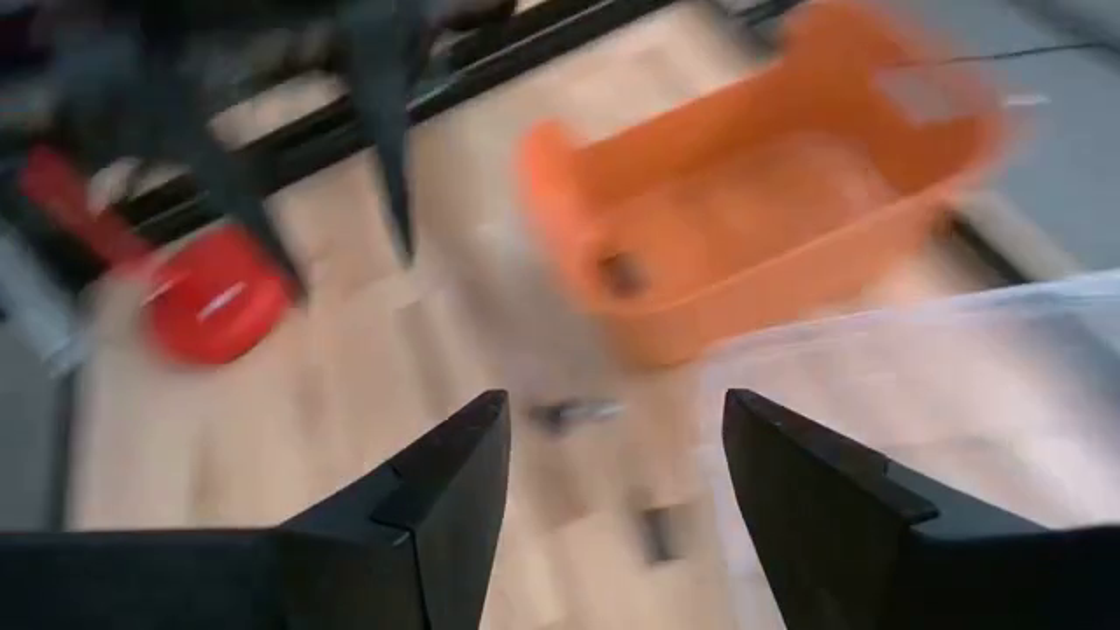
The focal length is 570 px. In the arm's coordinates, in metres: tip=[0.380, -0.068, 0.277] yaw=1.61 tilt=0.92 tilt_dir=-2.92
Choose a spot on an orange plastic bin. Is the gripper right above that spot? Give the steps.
Orange plastic bin: pixel (718, 219)
Going straight down, the gripper lands at: (698, 578)
Error right in the image ≈ 0.047 m
Error up in the image ≈ 0.268 m
Image right, in the arm's axes = (cos(yaw), sin(yaw)) = (cos(1.61), sin(1.61)) = (-0.039, 0.999)
Image up, in the arm's axes = (-sin(yaw), cos(yaw)) = (-0.999, -0.039)
Move = error right × image right + error up × image up = 0.047 × (-0.039, 0.999) + 0.268 × (-0.999, -0.039) = (-0.270, 0.037) m
New position = tip + move = (0.380, -0.068) + (-0.270, 0.037) = (0.110, -0.031) m
Length of the move = √((-0.270)² + 0.037²) = 0.273 m
Lined up (within 0.02 m)? 0.273 ≥ 0.02, so no
